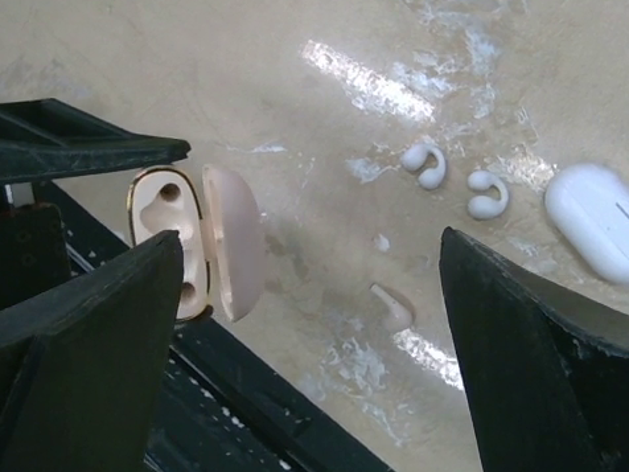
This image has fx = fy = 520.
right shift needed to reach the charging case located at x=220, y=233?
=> nope
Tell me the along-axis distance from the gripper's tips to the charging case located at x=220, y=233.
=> 11 mm
